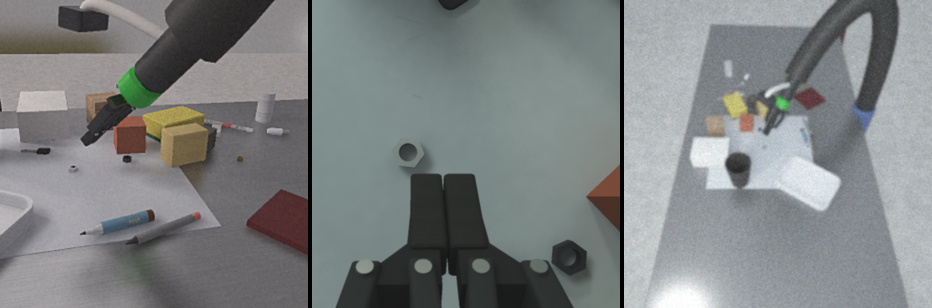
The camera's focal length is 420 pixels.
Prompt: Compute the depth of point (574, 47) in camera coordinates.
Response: 0.204 meters

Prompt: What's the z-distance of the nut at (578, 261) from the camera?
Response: 0.189 meters

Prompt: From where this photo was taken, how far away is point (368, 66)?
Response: 0.196 meters

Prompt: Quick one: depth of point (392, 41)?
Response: 0.198 meters

